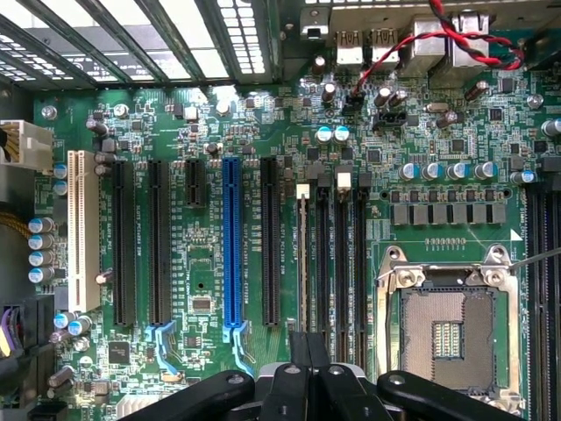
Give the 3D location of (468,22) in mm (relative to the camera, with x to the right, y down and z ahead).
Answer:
(88, -89, 158)

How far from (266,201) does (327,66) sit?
0.272 ft

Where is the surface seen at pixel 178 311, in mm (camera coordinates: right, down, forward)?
(-57, 55, 193)

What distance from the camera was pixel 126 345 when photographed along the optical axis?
0.633 feet

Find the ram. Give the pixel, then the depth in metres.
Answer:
(303, 263), 0.185 metres

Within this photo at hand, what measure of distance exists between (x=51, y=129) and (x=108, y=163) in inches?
1.66

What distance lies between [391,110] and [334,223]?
70 mm

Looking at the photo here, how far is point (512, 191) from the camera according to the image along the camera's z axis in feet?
0.61

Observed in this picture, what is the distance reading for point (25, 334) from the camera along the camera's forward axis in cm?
17.3

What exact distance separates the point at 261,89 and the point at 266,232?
3.17 inches

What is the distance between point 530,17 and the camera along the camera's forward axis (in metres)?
0.17

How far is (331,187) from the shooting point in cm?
19.1

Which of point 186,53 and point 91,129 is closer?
point 186,53

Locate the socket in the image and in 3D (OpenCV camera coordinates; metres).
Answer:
(448,338), at (0.092, 0.067, 0.187)

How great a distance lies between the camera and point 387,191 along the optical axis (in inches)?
7.47

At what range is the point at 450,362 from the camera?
185 mm

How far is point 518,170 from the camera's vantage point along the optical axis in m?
0.19

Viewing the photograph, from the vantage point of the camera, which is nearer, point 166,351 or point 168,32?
point 168,32
